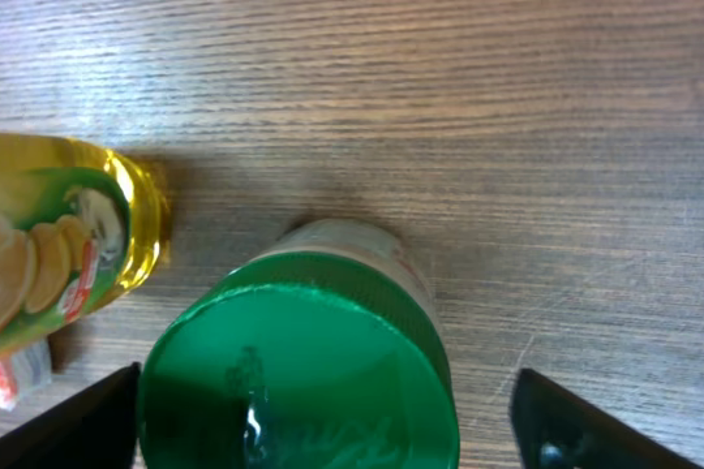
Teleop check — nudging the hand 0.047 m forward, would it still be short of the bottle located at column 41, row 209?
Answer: no
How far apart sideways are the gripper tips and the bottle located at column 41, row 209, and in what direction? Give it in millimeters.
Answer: left by 78 mm
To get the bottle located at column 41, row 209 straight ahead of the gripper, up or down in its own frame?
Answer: up
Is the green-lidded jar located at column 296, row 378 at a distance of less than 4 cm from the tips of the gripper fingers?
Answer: yes
